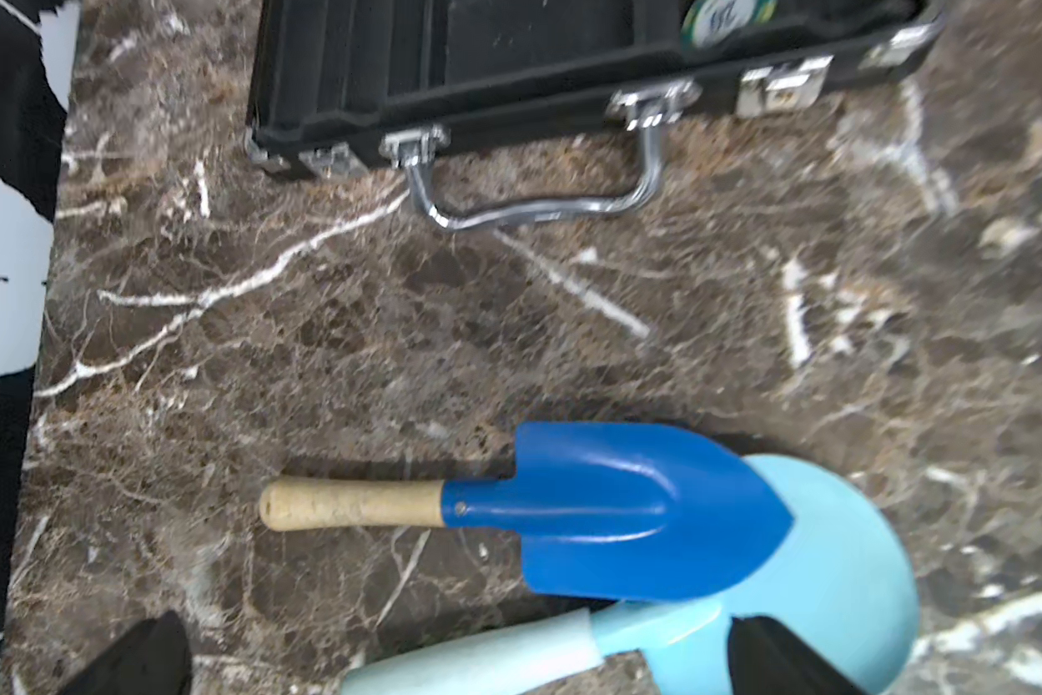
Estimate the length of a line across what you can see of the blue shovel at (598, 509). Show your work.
Physical span ≈ 20.5 cm
Edges: (263, 492), (791, 520)
Span in pixels = sqrt((791 - 263)^2 + (520 - 492)^2) = 529 px
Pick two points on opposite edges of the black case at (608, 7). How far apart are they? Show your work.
Physical span ≈ 30.4 cm
Edges: (263, 7), (942, 7)
Span in pixels = 942 - 263 = 679 px
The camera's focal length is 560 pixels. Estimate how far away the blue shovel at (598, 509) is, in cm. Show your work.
Depth = focal length * physical span / span in pixels = 560 * 20.5 / 529 = 21.7 cm
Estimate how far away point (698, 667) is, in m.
0.192
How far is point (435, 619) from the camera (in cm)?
23.3
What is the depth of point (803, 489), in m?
0.187
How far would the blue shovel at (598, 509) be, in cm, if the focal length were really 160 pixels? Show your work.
Depth = focal length * physical span / span in pixels = 160 * 20.5 / 529 = 6.2 cm
